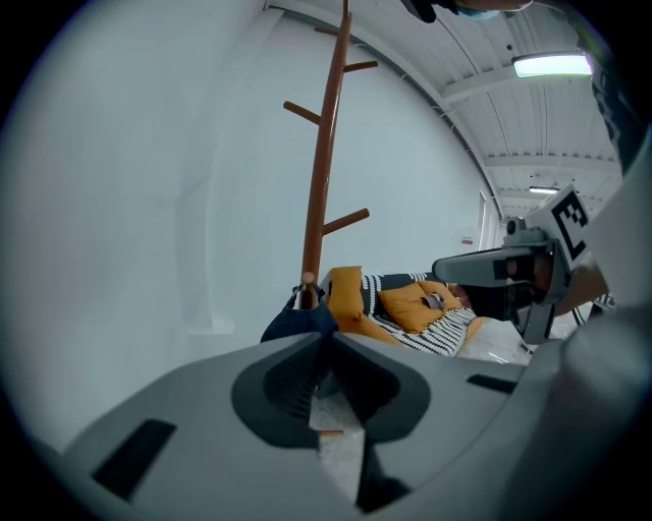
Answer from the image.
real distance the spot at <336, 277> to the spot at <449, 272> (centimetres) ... 63.9
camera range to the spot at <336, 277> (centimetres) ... 77.4
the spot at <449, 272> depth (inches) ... 5.7
